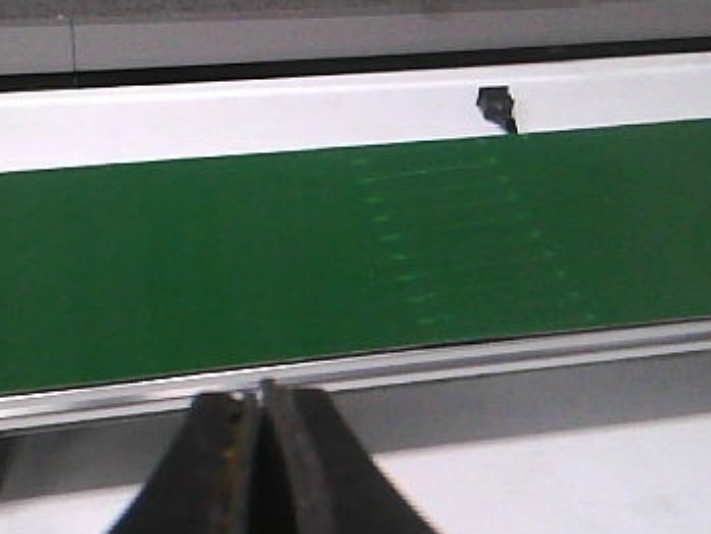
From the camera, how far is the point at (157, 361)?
420 mm or so.
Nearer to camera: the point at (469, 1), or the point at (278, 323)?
The point at (278, 323), by the look of it.
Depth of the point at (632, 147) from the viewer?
That's 559 mm.
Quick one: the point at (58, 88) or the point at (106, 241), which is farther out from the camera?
The point at (58, 88) lies farther out.
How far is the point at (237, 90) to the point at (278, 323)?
That's roughly 299 mm.
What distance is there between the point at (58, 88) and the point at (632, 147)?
Straight line: 382 mm.
